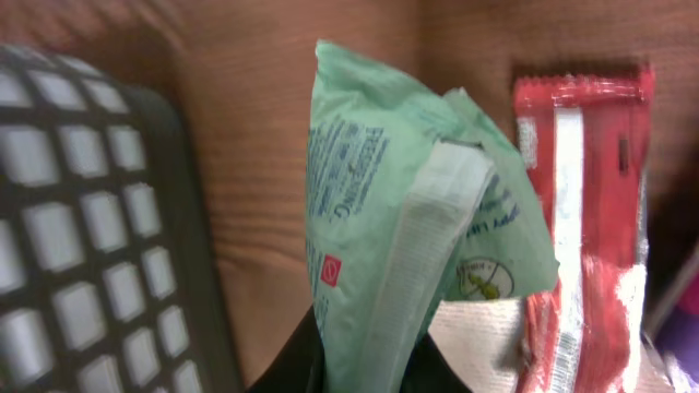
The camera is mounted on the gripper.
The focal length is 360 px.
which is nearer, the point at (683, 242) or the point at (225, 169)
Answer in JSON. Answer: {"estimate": "point at (683, 242)"}
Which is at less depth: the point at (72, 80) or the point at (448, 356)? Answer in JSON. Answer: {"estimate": "point at (72, 80)"}
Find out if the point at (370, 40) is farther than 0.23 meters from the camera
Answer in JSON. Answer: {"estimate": false}
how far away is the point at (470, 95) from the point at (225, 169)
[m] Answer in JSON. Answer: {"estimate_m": 0.154}
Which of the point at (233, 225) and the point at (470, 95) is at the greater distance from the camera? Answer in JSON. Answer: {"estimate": "point at (233, 225)"}
